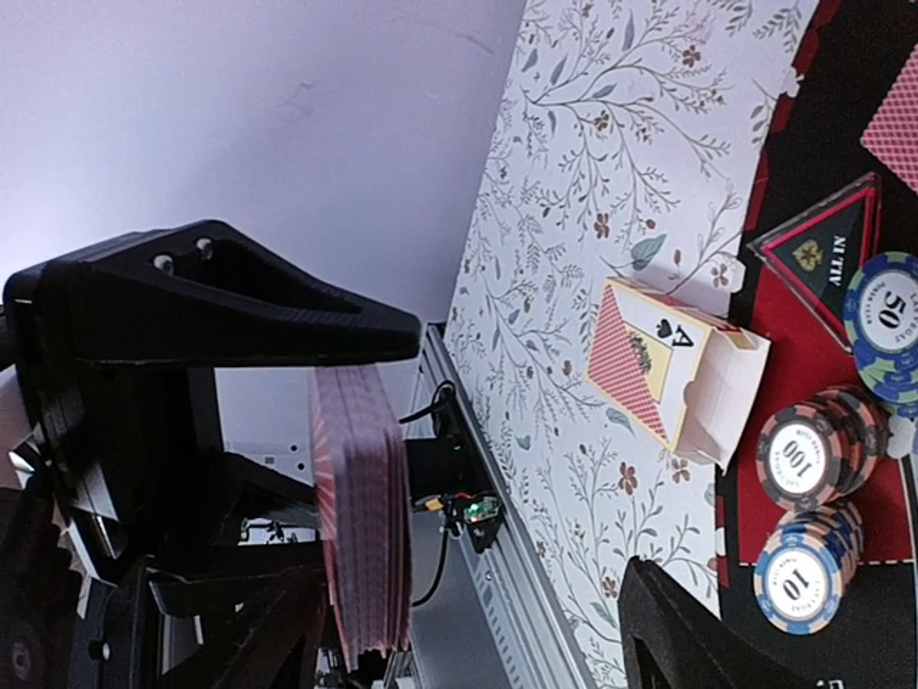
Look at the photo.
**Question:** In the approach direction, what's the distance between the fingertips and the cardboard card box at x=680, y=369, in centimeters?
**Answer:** 12.1 centimeters

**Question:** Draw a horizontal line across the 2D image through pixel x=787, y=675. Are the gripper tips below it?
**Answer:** no

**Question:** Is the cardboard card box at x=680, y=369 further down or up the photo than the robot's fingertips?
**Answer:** up

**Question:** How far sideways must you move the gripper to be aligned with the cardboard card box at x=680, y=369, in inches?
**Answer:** 3.9 inches to the right

